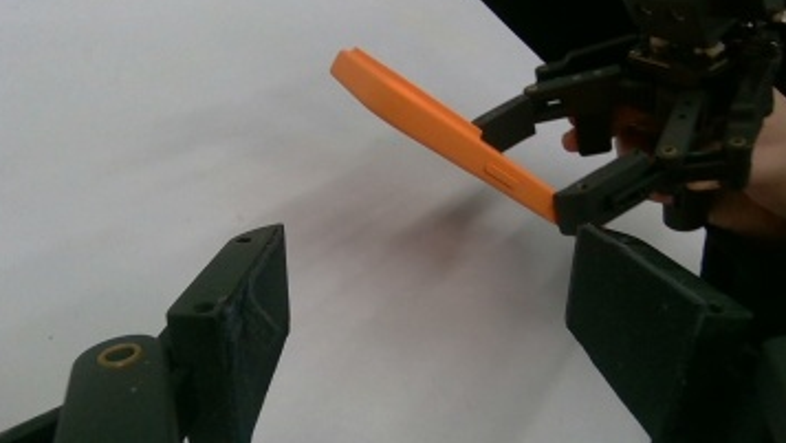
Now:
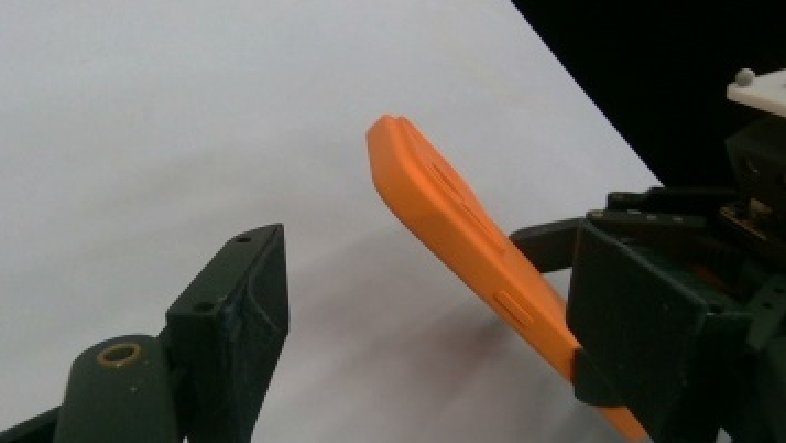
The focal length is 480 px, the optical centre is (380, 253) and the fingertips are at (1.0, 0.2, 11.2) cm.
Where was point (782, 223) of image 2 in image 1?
[678, 50]
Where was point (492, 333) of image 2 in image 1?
[470, 215]
